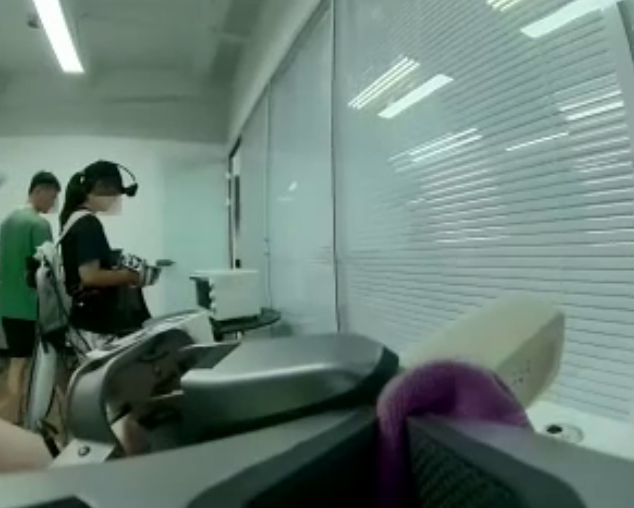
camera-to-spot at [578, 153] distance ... 0.45 m
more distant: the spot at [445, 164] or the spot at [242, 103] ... The spot at [242, 103]
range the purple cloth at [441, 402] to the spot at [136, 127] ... 4.89 m
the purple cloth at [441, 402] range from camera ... 0.10 m
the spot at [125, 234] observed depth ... 3.96 m
